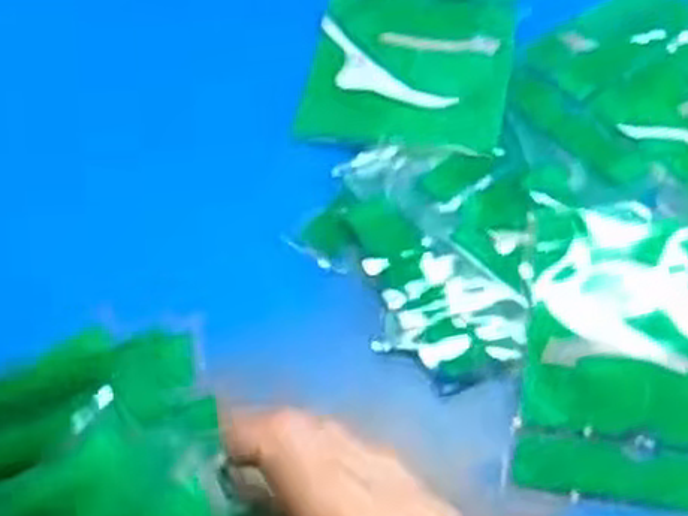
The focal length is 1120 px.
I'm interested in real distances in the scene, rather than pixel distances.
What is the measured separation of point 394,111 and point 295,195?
67mm

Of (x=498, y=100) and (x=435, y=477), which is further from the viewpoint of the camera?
(x=498, y=100)

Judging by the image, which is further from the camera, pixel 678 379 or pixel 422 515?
pixel 678 379

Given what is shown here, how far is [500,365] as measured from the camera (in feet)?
1.530

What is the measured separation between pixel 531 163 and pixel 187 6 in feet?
0.673

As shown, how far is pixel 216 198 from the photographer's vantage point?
0.528m

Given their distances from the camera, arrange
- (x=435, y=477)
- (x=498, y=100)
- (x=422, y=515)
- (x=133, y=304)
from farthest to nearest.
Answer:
(x=498, y=100)
(x=133, y=304)
(x=435, y=477)
(x=422, y=515)

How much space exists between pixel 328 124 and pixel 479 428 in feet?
0.572

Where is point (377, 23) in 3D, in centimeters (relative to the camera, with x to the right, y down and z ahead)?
(1.8, -12.2, 58.5)

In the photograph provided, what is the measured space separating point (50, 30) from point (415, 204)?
0.212 meters

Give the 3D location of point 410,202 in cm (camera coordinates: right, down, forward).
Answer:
(3.1, -2.5, 51.5)

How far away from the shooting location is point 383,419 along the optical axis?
46.1 centimetres

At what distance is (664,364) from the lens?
0.461m

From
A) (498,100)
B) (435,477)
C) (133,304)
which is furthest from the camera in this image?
(498,100)

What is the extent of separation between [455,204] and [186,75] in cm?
15.7

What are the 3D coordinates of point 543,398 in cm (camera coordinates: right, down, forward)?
(8.2, 5.8, 45.8)

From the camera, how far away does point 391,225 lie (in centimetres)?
50.8

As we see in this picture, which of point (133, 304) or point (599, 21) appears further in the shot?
point (599, 21)

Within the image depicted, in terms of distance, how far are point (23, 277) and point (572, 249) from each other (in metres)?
0.245

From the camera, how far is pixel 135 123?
55.0cm

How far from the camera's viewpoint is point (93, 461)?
27.9 centimetres

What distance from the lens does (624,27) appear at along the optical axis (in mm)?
583

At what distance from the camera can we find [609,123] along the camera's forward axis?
0.537 meters
